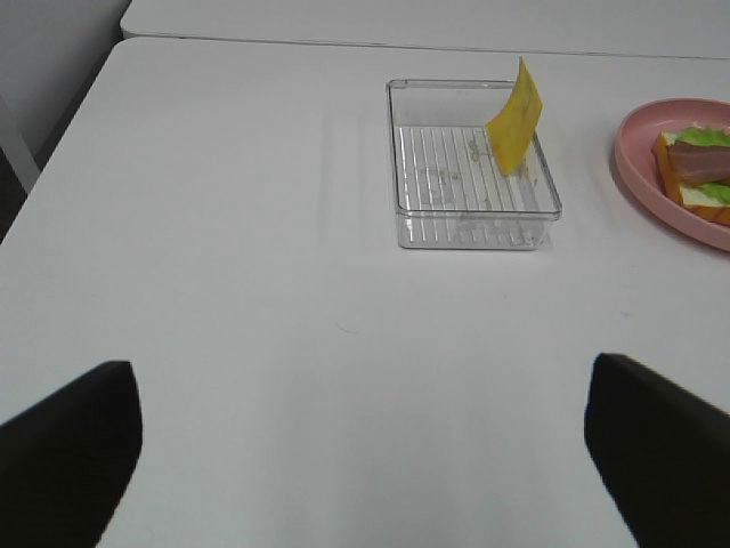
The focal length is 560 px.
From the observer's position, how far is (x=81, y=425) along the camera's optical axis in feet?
0.319

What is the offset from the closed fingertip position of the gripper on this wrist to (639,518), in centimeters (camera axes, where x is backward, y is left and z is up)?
(1.7, -5.0, -1.7)

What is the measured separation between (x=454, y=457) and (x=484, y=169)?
291mm

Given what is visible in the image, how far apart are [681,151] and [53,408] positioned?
1.848 feet

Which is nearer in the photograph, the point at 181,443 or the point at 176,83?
the point at 181,443

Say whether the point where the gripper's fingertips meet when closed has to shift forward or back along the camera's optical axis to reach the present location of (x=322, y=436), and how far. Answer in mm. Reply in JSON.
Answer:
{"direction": "forward", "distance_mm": 246}

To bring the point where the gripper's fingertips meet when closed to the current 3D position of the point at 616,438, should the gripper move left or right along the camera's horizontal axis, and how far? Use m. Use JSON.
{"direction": "right", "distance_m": 0.049}

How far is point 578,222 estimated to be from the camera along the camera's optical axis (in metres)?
0.511

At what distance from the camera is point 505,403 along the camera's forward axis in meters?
0.388

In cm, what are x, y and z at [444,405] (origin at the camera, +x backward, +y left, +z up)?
(-38.5, -5.6, -10.7)

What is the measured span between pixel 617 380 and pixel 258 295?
1.168 ft

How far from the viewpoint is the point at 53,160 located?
532 mm

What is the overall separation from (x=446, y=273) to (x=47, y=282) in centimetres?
31.4

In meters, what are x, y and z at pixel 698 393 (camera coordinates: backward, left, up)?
(-0.401, -0.237, -0.102)

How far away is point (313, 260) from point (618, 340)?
0.244m

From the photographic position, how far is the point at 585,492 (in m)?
0.351

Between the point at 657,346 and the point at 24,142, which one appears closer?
the point at 657,346

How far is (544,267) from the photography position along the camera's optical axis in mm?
473

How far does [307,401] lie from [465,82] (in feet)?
1.163

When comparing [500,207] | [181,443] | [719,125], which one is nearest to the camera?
[181,443]

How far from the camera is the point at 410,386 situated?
393mm

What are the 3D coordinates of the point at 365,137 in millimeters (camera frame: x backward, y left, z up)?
(-577, -3, 114)

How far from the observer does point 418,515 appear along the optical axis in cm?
33.7

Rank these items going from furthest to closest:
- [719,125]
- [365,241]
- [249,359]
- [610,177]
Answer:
[719,125]
[610,177]
[365,241]
[249,359]

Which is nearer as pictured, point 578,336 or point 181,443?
point 181,443

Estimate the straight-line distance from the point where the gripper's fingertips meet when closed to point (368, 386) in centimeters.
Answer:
27.8

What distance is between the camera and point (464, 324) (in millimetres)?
431
